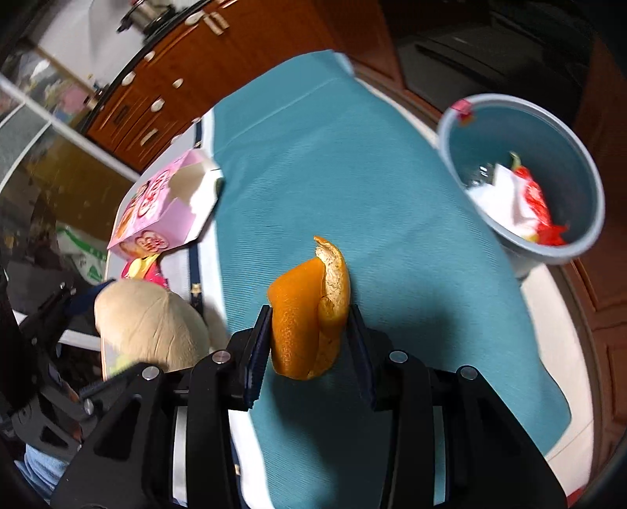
camera-to-curled orange peel near (312, 309) distance = 11 cm
the surface at (217, 253) depth (from camera) = 23 cm
the curled orange peel near (312, 309) to the surface at (217, 253) straight line = 15 cm
the surface at (398, 221) distance from the surface at (438, 113) = 71 cm
the surface at (293, 314) distance from lens = 11 cm
